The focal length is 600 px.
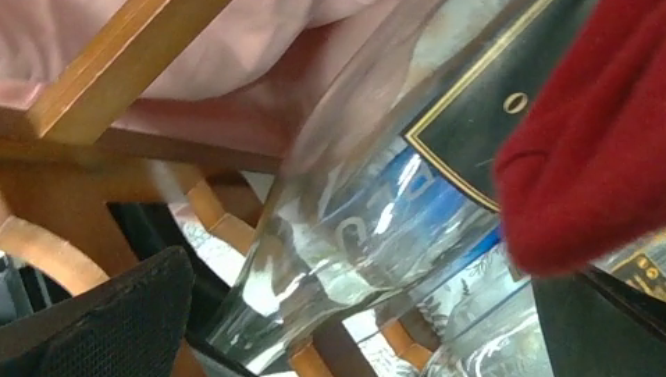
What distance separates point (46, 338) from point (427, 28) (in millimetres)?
148

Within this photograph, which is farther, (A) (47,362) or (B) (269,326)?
(B) (269,326)

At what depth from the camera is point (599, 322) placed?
10.7cm

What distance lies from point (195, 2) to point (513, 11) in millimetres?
98

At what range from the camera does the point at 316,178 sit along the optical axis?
22.3cm

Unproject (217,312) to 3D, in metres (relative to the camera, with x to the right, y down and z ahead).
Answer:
(-0.053, 0.058, 0.284)

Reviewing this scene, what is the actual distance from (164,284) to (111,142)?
11.6cm

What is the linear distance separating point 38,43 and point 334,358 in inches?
6.84

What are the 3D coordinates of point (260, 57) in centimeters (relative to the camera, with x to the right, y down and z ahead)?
(-3.6, -6.6, 30.4)

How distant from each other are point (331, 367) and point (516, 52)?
158 millimetres

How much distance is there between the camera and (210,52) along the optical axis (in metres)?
0.287

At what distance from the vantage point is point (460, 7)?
0.619 feet

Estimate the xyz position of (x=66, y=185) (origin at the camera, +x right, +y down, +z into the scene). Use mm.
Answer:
(-92, -1, 212)

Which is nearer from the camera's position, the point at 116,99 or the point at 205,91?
the point at 116,99

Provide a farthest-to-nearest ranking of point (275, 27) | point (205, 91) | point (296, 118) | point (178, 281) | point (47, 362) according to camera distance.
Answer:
point (296, 118), point (205, 91), point (275, 27), point (178, 281), point (47, 362)

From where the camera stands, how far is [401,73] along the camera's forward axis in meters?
0.199

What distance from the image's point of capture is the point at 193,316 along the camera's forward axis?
29.1 cm

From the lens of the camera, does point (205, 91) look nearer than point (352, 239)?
No

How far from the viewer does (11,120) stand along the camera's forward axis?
0.637 ft

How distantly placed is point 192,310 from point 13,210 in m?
0.121

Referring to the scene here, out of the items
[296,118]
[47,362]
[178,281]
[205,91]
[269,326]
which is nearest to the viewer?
[47,362]

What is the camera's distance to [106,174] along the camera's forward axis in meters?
0.234

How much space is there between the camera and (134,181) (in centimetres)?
25.3
